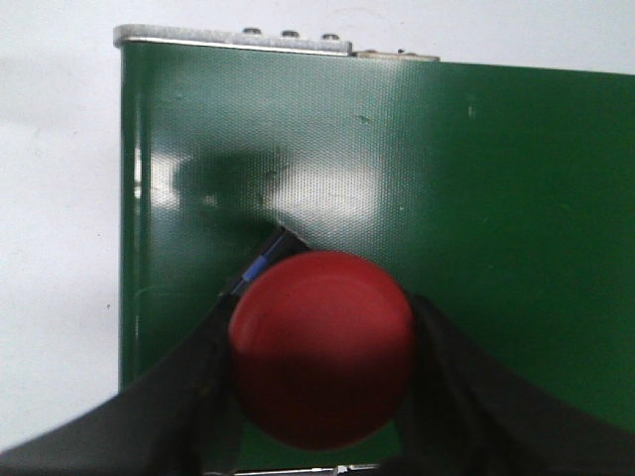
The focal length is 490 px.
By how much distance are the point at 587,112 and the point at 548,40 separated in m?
0.089

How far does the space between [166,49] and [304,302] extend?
10.6cm

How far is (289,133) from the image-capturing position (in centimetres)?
17.1

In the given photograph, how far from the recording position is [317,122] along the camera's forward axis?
0.172 metres

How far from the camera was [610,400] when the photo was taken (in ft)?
0.637

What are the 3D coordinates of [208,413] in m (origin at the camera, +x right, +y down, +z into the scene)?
(-0.018, 0.033, 0.082)

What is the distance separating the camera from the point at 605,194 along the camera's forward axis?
0.188 meters

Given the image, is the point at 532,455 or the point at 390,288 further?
the point at 390,288

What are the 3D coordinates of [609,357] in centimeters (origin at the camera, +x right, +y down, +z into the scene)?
(11.5, 5.6, 19.3)

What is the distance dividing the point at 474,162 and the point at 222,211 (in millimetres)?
94

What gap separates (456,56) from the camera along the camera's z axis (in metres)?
0.249

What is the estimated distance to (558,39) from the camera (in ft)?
0.838

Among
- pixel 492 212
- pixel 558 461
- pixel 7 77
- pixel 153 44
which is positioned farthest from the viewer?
pixel 7 77

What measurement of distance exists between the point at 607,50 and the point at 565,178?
12.0 cm

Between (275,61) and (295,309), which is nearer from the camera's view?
(295,309)

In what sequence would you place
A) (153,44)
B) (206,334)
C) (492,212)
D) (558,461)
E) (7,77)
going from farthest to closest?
(7,77) → (492,212) → (153,44) → (206,334) → (558,461)

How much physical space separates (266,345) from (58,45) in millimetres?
193

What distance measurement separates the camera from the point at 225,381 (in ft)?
0.315

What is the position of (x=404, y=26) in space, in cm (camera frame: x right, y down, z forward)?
(4.3, -9.5, 24.4)

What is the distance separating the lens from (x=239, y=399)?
101mm

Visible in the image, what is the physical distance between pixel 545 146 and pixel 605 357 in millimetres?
87

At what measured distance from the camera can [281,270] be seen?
0.356 feet
